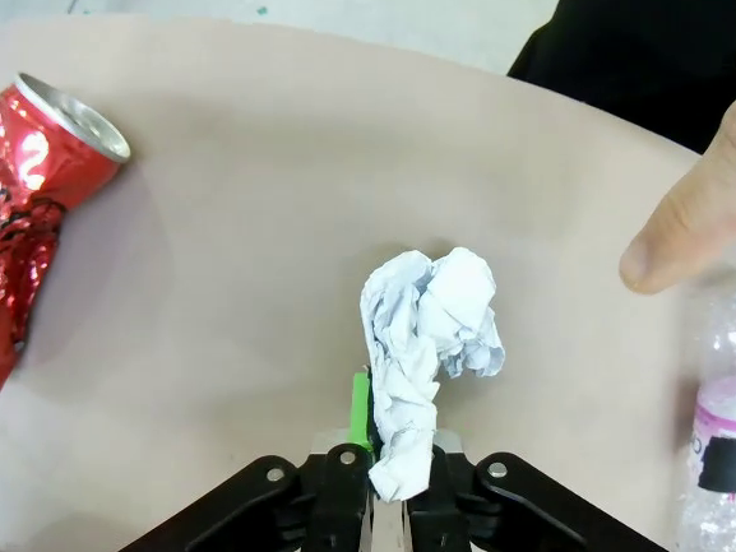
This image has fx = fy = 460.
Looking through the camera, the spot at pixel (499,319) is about 15.9 cm away.
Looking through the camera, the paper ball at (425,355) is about 13.3 cm away.
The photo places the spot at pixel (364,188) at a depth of 15.5 cm.
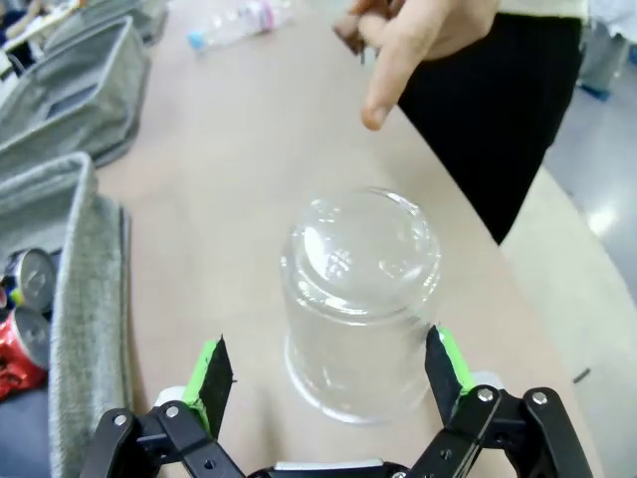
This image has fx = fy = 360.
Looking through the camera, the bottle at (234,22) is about 46.7 cm away.
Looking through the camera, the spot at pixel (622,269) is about 115.3 cm away.
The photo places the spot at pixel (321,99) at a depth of 36.8 cm.
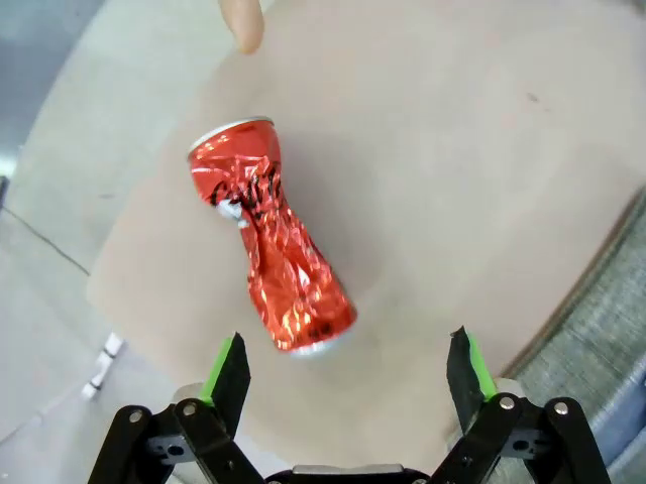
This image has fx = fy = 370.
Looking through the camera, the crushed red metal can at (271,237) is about 18.9 cm away.
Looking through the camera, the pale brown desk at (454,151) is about 21.0 cm away.
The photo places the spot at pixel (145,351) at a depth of 25.4 cm.
